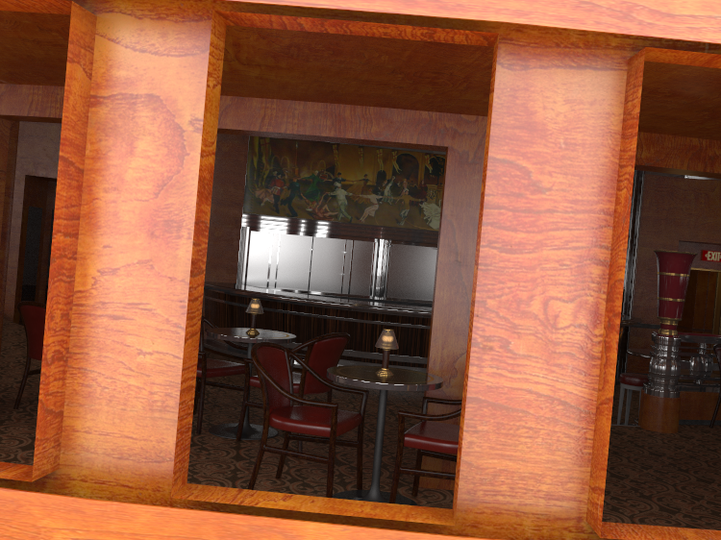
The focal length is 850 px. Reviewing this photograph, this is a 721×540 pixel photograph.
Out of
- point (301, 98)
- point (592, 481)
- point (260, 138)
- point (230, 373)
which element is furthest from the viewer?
point (260, 138)

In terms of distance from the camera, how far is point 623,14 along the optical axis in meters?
2.38

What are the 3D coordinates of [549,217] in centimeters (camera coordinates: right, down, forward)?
(58, -16, 261)

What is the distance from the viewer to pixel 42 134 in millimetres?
12847

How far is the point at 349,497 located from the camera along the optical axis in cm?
476

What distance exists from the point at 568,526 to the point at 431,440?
1.79 meters

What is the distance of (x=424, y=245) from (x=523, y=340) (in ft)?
40.3

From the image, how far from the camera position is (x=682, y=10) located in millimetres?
2379

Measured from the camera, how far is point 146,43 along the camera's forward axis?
2700 millimetres

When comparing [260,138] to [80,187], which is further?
[260,138]

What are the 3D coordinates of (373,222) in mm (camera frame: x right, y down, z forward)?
(225, -813, 14554)

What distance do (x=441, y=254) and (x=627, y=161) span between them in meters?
2.60

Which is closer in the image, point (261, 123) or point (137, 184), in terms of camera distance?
point (137, 184)

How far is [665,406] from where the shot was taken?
7498mm

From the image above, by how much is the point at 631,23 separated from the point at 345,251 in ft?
40.6

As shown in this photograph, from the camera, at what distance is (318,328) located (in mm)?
12075

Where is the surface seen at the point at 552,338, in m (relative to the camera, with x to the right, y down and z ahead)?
(0.59, 0.21, 2.62)

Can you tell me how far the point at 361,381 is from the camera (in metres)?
4.39

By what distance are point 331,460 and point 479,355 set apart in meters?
2.07

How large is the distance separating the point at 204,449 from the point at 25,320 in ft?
5.79

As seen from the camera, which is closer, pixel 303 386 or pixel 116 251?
pixel 116 251

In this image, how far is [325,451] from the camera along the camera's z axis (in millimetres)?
5843

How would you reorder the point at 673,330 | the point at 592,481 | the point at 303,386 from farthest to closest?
the point at 673,330 > the point at 303,386 > the point at 592,481
